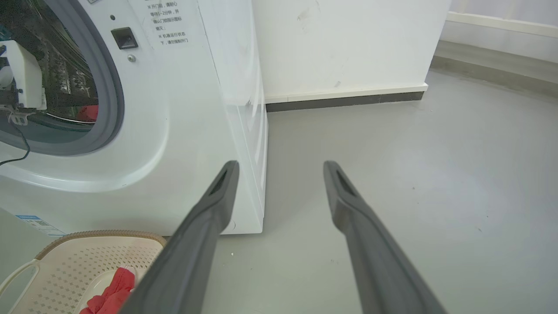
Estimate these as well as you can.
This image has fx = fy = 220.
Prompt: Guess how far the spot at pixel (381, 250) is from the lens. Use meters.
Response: 0.067 meters

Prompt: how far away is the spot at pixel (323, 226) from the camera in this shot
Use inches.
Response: 22.7 inches

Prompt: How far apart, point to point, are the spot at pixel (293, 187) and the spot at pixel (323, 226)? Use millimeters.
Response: 155 millimeters

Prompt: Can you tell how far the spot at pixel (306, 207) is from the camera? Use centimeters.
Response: 62.3 centimeters

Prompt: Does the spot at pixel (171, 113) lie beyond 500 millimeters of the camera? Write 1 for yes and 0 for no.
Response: 0

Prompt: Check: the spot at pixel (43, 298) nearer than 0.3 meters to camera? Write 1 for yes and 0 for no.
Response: 0

